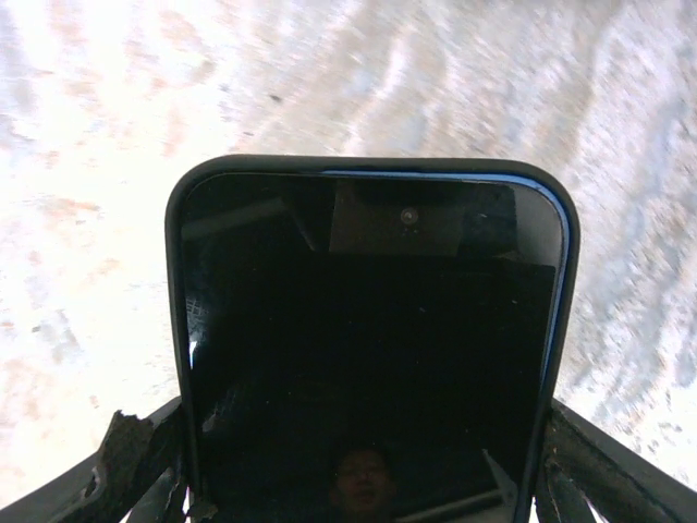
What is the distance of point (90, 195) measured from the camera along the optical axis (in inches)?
7.14

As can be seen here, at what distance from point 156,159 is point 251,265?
4.71 inches

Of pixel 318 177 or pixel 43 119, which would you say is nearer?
pixel 318 177

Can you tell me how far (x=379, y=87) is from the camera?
5.75 inches

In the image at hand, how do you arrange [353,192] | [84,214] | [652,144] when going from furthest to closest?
[84,214] → [652,144] → [353,192]

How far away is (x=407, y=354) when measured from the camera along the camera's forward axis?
0.078m

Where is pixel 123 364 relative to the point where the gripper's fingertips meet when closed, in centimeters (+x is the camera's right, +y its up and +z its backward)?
(-9.7, -0.8, -8.1)

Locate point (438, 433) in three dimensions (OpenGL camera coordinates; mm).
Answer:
(16, -33, -81)

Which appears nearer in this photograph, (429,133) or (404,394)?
(404,394)

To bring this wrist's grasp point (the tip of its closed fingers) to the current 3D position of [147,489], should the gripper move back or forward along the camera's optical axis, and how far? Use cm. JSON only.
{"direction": "back", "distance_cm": 2.1}

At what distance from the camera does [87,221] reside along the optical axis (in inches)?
7.16

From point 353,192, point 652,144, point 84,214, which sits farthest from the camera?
point 84,214

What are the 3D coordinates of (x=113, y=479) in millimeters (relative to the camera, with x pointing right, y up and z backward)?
(-36, -33, -64)

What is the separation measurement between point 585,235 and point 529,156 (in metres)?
0.030

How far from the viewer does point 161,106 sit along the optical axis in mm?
171

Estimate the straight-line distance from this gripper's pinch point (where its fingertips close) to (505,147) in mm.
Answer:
94

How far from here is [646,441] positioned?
123mm

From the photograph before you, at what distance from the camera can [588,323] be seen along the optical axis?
12.8 centimetres

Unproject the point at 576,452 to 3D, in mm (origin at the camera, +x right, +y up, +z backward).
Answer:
(38, -33, -72)

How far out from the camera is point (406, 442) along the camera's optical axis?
0.269 feet

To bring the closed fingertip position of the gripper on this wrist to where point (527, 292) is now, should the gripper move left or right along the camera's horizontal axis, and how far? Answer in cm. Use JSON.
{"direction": "right", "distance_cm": 2.9}

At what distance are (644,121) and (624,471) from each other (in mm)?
106

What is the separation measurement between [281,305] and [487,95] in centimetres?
10.1

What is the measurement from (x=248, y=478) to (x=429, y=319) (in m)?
0.050

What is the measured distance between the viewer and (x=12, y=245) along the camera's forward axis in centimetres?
19.4

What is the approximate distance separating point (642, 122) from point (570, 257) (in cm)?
8.1

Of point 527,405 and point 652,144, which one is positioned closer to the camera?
point 527,405
